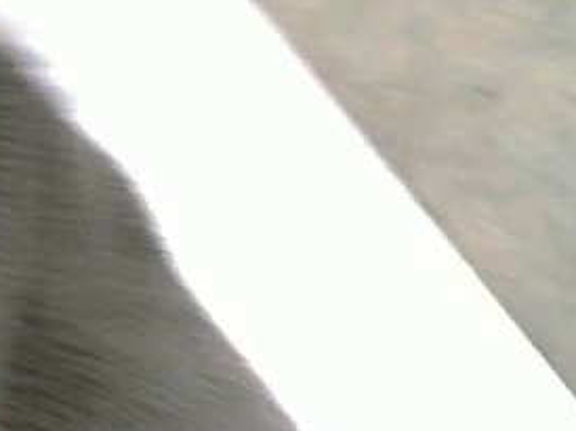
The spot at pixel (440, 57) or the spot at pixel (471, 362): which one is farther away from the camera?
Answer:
The spot at pixel (440, 57)
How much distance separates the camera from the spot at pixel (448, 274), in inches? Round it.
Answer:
25 inches
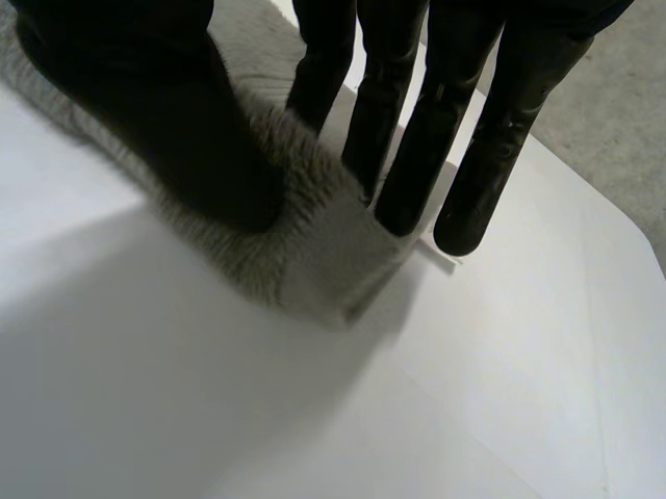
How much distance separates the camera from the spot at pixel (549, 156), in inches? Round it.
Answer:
22 inches
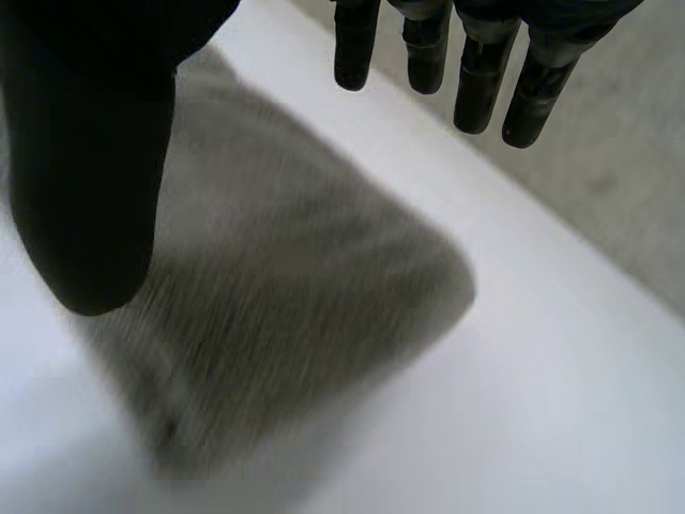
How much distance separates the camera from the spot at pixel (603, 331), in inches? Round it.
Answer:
18 inches
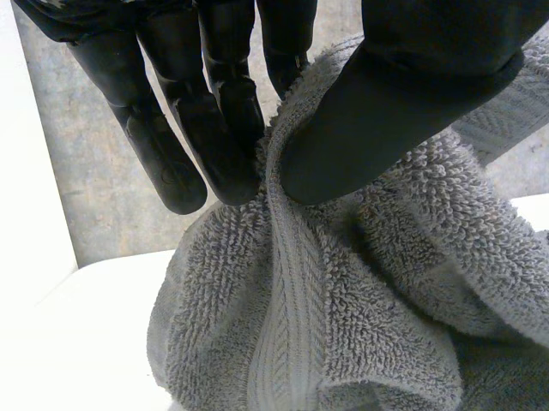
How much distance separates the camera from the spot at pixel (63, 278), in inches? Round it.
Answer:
23 inches
